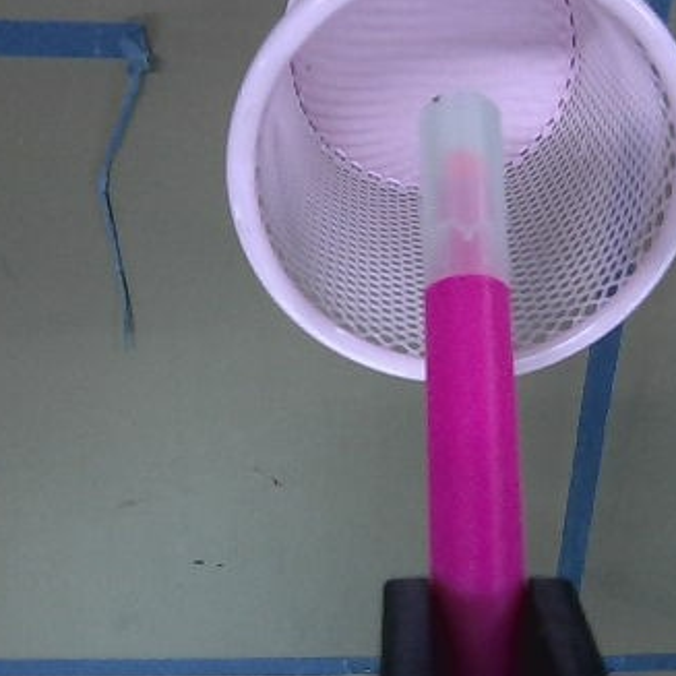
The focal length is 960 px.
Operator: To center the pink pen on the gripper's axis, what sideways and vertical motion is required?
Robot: 0.001m to the left / 0.040m up.
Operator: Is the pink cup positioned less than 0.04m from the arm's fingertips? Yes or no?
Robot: No.
